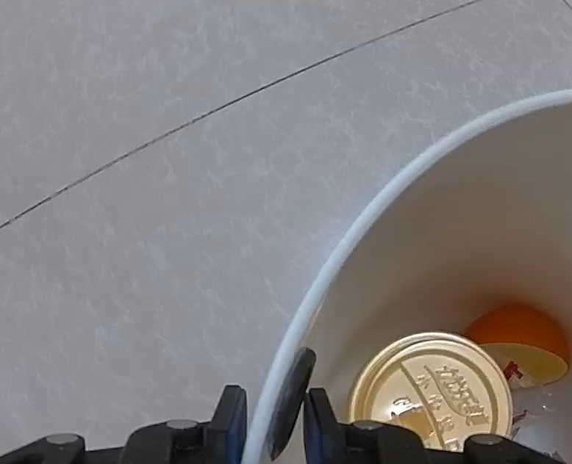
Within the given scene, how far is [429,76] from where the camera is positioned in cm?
42.2

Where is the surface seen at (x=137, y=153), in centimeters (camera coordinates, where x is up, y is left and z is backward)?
(6.1, 11.2, -40.5)

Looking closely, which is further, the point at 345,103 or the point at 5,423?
the point at 345,103

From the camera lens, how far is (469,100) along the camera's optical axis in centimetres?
41.6

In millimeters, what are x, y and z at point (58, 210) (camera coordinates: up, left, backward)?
(18, 172, -393)

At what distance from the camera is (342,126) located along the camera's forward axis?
0.410 m

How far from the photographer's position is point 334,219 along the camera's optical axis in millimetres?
389

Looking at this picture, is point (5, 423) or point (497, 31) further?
point (497, 31)

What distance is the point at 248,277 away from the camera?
376 mm

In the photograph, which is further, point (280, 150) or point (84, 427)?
point (280, 150)

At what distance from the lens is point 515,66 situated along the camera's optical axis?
1.396 feet

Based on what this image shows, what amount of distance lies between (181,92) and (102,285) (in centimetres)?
16.3

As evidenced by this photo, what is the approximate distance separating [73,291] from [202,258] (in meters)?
0.098

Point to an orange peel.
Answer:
(520, 338)

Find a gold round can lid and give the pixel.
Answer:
[429,393]

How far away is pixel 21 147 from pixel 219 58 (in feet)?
0.582

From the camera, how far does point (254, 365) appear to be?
358mm

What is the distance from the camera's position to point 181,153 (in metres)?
0.404

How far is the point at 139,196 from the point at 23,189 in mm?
100
